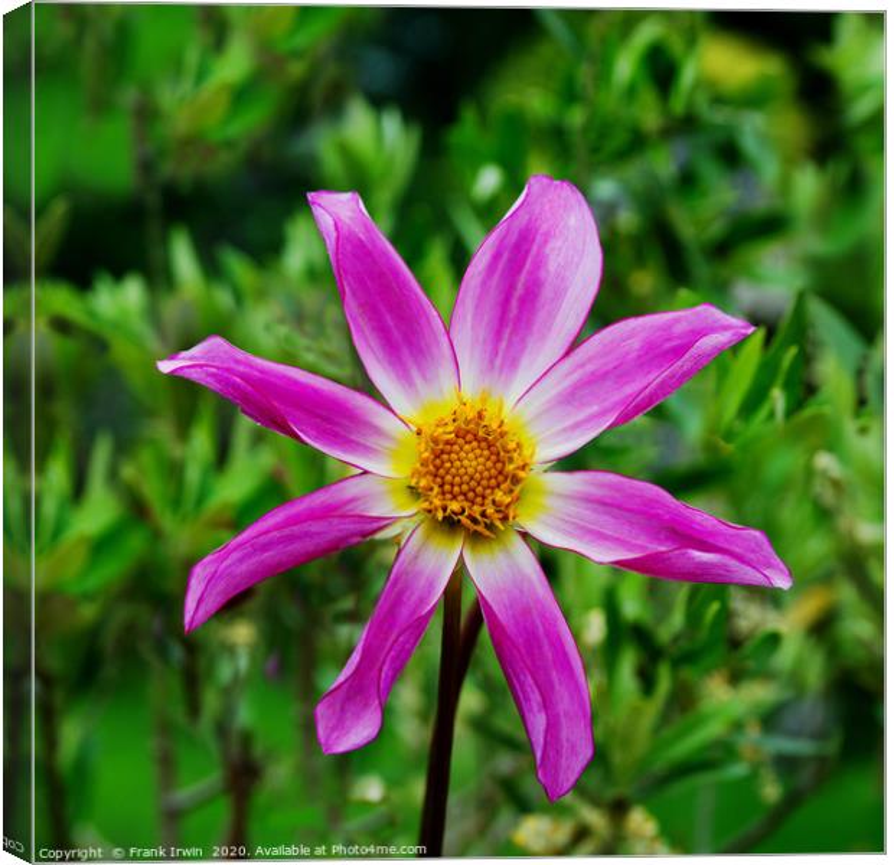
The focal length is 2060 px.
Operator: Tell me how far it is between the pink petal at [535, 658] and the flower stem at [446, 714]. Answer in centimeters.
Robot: 1.8 centimeters
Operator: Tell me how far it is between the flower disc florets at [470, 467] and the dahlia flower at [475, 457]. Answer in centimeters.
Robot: 0.2 centimeters
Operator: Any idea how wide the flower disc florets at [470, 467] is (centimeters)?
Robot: 2.2 centimeters
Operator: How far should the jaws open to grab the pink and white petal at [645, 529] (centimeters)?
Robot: 1.5 centimeters
